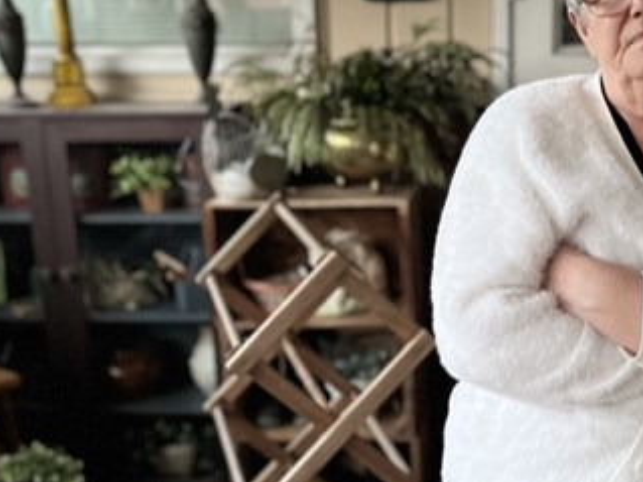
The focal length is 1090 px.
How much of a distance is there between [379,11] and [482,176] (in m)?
1.83

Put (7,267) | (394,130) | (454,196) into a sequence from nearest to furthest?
(454,196)
(394,130)
(7,267)

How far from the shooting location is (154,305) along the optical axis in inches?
118

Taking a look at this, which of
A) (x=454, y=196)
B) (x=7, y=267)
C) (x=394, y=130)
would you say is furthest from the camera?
(x=7, y=267)

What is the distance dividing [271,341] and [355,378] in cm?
125

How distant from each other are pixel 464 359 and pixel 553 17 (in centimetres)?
187

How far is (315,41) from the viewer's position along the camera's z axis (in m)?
2.94

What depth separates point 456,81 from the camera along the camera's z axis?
2.75m

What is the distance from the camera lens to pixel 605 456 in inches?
45.3

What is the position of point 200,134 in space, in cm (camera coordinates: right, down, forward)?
(-30, -27, 280)

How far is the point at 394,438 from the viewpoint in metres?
2.74

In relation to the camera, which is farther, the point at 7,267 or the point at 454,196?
the point at 7,267

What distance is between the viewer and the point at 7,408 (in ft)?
9.19

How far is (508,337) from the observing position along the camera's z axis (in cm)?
112

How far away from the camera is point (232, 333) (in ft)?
6.49

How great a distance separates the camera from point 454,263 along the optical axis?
118cm

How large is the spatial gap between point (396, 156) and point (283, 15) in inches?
23.5

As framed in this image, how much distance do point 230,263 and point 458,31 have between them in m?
1.17

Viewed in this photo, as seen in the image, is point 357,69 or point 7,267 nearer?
point 357,69

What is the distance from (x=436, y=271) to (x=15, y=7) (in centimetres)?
215

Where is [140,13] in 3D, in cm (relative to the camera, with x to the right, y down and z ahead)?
(-49, -62, 307)

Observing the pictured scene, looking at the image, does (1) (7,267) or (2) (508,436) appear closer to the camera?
(2) (508,436)

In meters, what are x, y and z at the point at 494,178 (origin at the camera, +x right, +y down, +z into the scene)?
(0.19, -0.07, 1.15)
